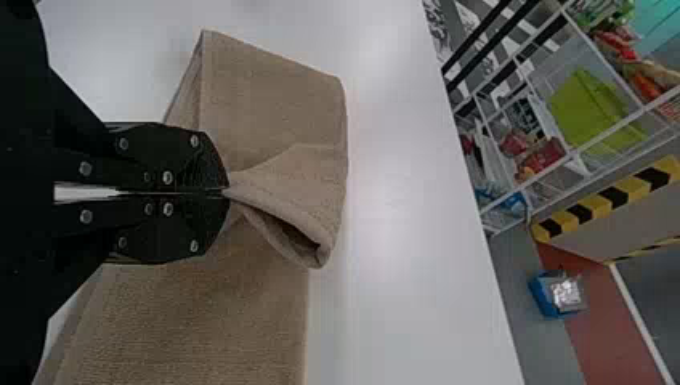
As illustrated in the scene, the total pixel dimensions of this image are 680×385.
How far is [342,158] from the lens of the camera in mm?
411

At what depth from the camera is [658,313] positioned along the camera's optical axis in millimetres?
2532

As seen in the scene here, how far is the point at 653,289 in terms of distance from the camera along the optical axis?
2719mm

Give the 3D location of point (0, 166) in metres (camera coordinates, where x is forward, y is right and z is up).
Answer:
(0.083, -0.083, 0.006)

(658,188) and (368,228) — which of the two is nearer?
(368,228)

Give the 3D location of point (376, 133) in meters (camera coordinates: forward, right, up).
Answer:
(0.517, 0.046, 0.085)

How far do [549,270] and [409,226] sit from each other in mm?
2090

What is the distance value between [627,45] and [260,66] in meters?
1.636

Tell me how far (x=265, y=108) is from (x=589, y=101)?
1504 mm

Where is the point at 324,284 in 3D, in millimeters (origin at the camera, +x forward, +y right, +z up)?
(340, -20, -91)

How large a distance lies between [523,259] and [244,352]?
2.098 metres

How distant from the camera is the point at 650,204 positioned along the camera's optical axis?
1.912 meters

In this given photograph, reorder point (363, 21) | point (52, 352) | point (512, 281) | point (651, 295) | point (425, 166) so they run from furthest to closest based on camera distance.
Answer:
point (651, 295)
point (512, 281)
point (363, 21)
point (425, 166)
point (52, 352)

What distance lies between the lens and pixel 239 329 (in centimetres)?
26.5

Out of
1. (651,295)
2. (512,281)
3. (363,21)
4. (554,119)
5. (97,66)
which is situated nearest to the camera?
(97,66)

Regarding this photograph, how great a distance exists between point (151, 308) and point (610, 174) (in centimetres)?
224.1

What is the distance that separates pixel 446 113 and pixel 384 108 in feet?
0.564

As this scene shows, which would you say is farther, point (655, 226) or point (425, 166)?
point (655, 226)

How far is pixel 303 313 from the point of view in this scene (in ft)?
0.988

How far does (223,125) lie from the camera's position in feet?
1.156

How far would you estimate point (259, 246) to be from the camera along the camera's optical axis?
0.307m

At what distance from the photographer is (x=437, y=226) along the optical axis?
47.2cm

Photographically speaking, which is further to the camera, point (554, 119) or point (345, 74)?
point (554, 119)
